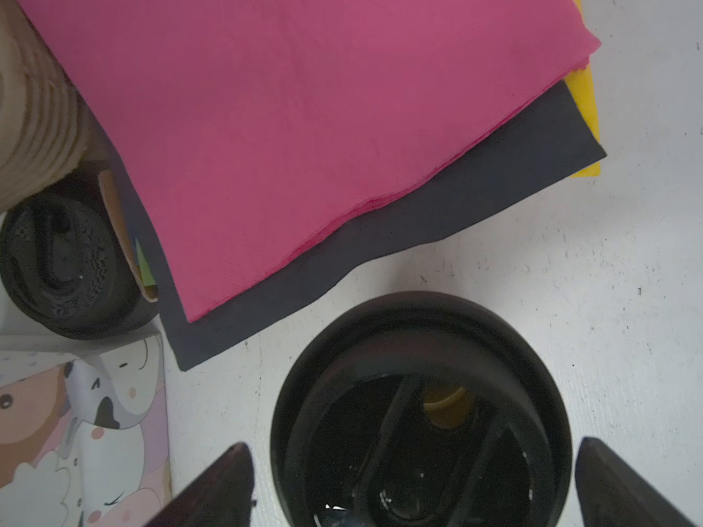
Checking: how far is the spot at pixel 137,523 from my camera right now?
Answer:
~0.216 m
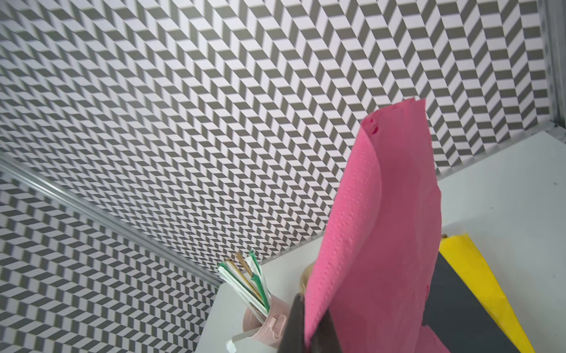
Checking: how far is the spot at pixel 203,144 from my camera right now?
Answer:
~0.557 m
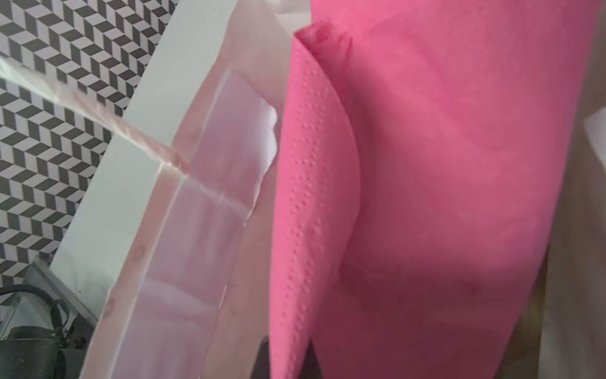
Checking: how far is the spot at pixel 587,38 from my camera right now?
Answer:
~0.083 m
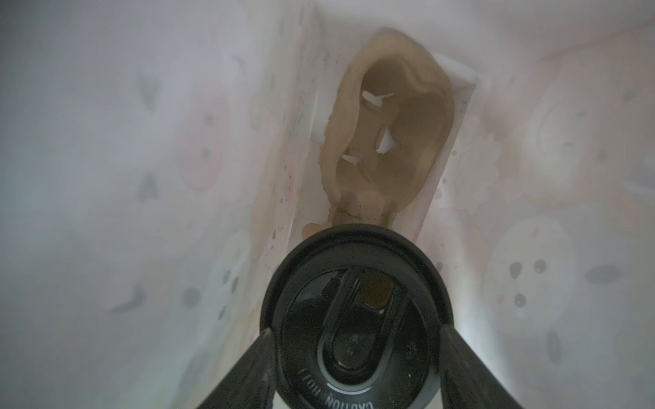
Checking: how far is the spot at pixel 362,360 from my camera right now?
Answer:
~0.094 m
